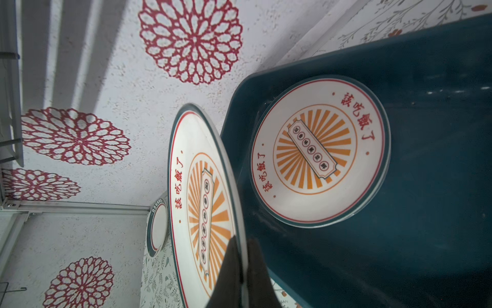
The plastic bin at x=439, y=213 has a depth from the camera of 15.9 cm.
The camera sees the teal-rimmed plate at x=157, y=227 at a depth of 62.4 cm.
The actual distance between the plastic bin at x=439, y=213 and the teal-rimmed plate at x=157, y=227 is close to 71.3 cm.
